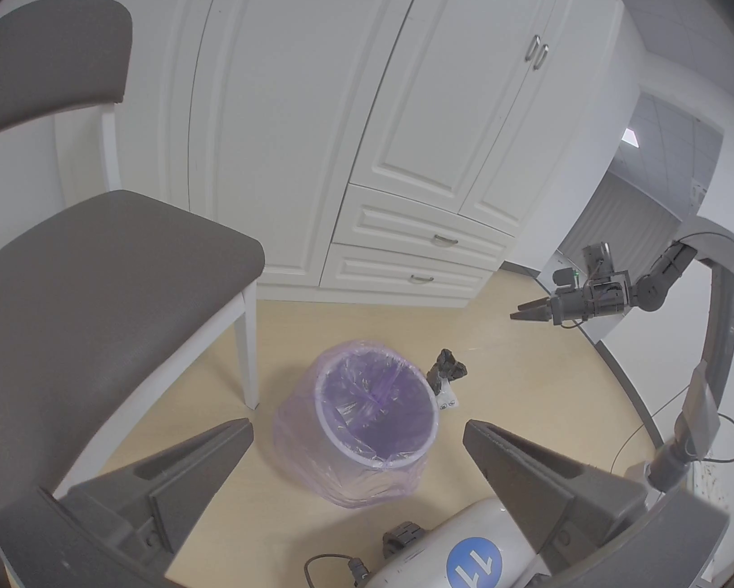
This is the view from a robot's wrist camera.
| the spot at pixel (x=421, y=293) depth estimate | 39 inches |
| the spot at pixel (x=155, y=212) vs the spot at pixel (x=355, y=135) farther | the spot at pixel (x=355, y=135) |
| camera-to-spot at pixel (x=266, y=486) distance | 15 inches |
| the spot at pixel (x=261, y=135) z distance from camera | 17 inches |
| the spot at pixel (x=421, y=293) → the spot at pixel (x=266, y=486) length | 34 inches |
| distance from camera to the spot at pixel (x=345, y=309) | 35 inches |
